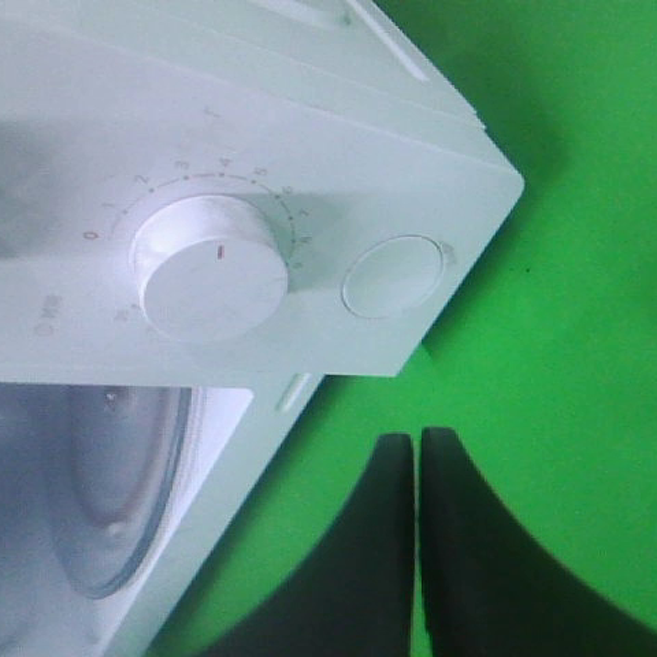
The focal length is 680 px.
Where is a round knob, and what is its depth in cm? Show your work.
Position in the image: (210, 268)
Opposite edges: (176, 201), (235, 337)
Apparent span = sqrt((235 - 176)^2 + (337 - 201)^2) = 148 px
Actual span: about 3.8 cm
Depth = focal length * actual span / apparent span = 680 * 3.8 / 148 = 17.5 cm
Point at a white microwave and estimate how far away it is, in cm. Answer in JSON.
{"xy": [303, 108], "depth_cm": 16.4}
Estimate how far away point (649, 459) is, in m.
0.186
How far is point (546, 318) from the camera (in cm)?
22.1
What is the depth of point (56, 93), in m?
0.139
